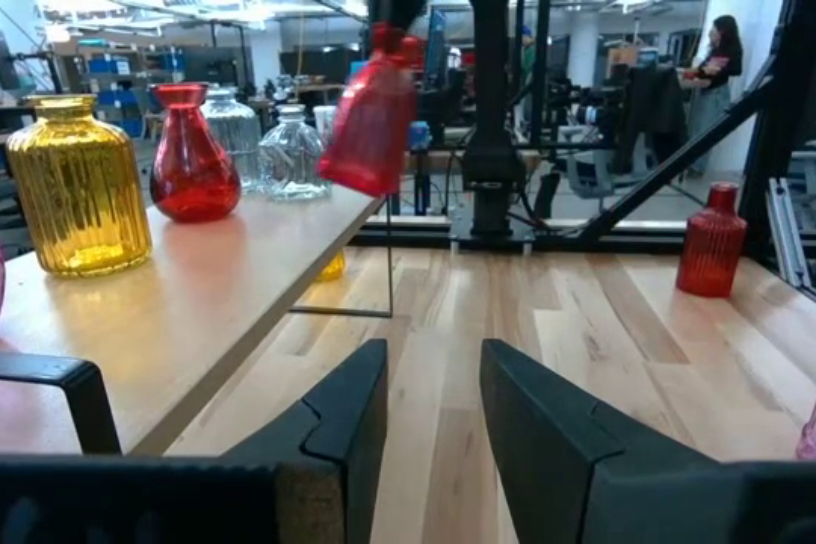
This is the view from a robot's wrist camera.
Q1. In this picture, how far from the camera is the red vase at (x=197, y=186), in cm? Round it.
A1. 37

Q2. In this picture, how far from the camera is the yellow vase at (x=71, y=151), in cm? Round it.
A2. 25

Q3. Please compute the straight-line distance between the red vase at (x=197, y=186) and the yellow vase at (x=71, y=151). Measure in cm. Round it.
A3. 12

